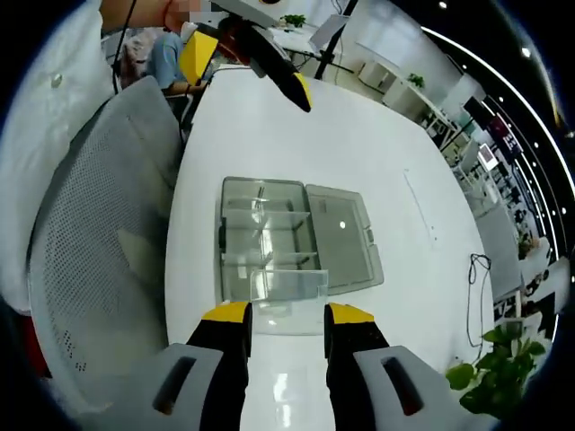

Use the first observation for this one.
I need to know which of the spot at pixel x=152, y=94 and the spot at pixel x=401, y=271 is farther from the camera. The spot at pixel x=401, y=271.
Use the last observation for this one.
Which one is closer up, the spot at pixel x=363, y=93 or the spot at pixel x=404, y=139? The spot at pixel x=404, y=139.
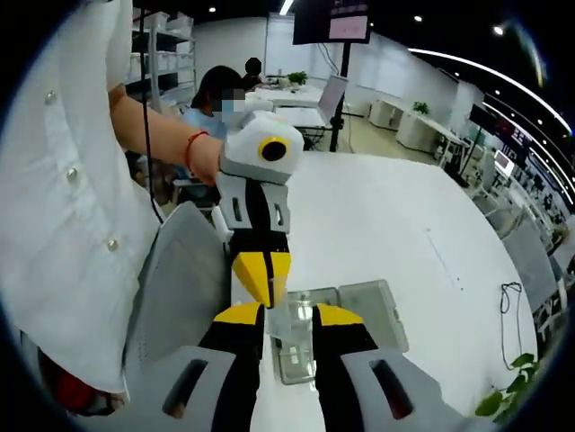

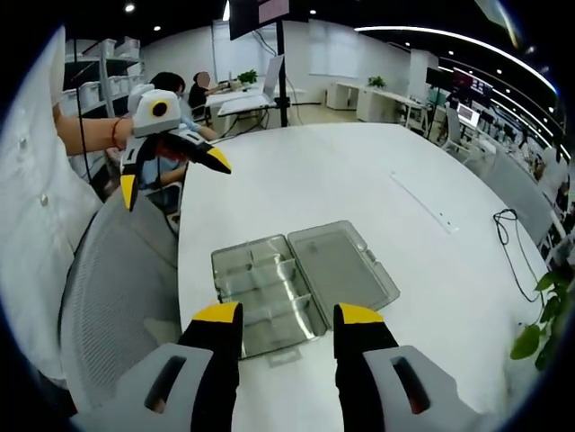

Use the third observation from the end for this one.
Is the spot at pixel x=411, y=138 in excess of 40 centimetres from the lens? Yep.
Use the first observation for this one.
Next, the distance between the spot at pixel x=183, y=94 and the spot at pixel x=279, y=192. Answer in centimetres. 79.0 centimetres.
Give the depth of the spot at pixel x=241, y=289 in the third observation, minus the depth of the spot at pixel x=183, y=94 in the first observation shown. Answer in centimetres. -37.0 centimetres.
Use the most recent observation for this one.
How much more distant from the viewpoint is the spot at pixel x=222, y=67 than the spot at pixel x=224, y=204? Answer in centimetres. 287.1 centimetres.
